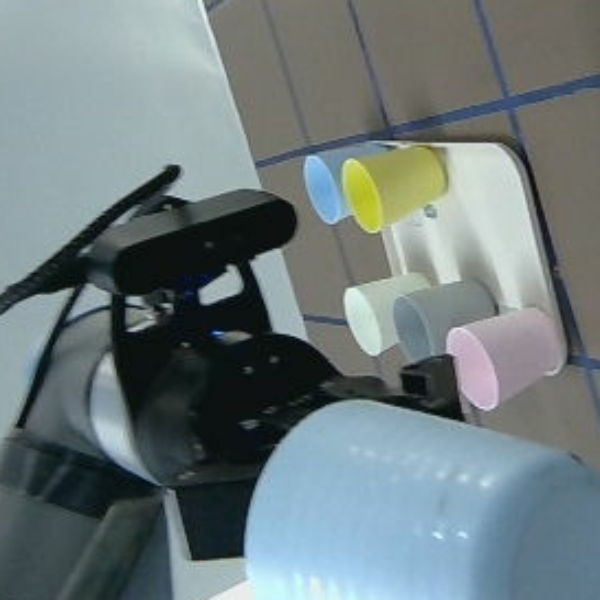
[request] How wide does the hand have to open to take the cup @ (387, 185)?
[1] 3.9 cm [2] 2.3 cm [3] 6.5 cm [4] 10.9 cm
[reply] 3
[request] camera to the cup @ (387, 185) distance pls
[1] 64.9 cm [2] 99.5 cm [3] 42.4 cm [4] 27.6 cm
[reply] 2
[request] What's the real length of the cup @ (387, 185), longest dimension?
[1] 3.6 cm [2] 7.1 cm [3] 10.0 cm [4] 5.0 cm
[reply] 3
